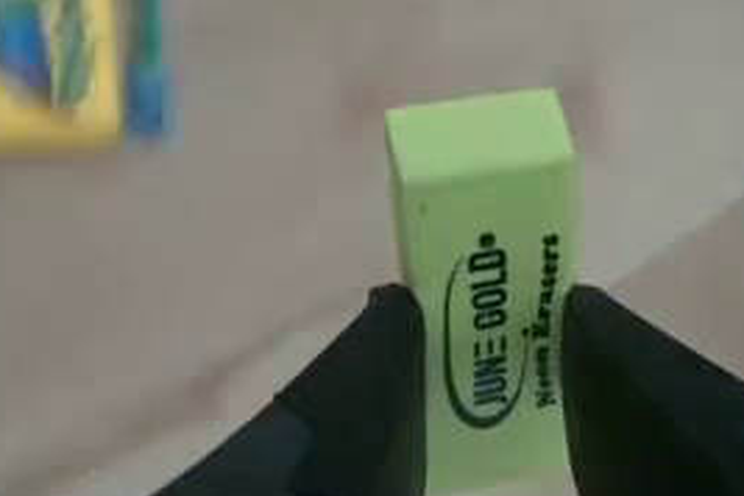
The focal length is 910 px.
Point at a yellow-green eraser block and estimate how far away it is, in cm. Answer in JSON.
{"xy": [483, 168], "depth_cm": 9.6}
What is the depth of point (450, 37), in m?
0.300
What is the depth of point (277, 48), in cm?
26.8
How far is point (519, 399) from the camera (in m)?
0.109
